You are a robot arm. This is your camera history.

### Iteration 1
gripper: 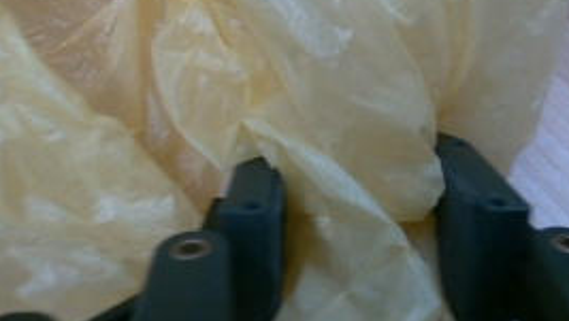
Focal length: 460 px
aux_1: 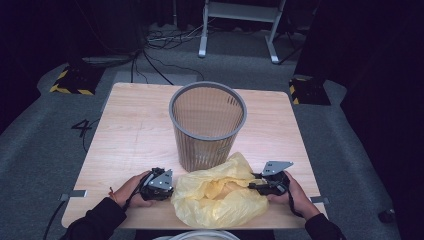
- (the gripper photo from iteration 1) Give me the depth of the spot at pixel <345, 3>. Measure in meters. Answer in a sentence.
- It's roughly 0.078 meters from the lens.

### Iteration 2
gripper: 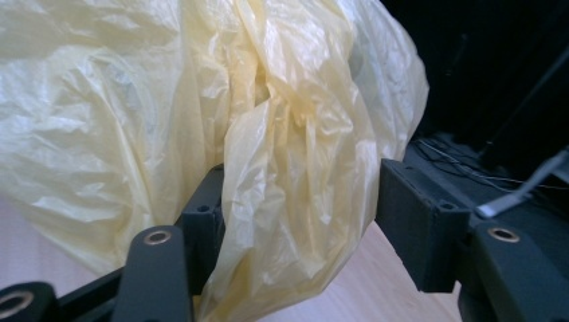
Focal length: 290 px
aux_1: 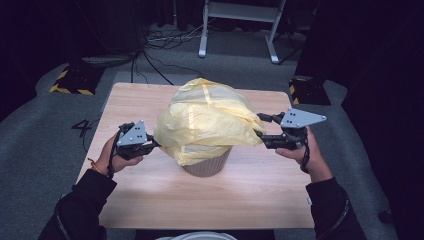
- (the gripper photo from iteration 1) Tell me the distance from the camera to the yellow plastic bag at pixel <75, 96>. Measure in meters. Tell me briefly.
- Depth: 0.111 meters.
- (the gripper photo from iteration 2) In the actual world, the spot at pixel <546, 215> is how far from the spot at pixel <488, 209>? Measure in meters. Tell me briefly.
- 0.406 meters
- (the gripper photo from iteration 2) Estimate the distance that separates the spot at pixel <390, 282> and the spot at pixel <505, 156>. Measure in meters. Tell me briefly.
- Straight line: 1.891 meters.
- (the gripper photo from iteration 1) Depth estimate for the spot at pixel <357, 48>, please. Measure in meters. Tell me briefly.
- Roughly 0.078 meters from the viewpoint.
